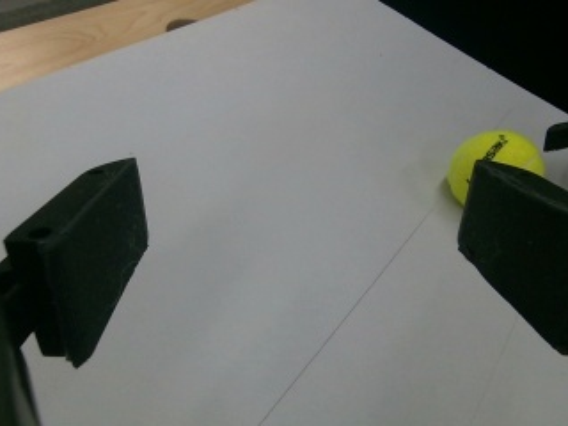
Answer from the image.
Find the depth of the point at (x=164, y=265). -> 23.8cm
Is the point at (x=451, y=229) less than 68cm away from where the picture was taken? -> yes
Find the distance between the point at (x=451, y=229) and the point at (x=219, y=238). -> 18.6cm
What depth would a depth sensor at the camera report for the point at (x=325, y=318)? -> 24.2cm
